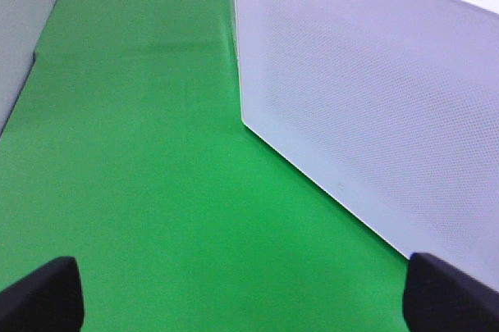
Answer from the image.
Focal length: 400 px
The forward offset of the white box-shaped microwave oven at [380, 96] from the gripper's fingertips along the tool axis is 22.5 cm.
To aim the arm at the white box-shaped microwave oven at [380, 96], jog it 11.2 cm right and 1.9 cm up.
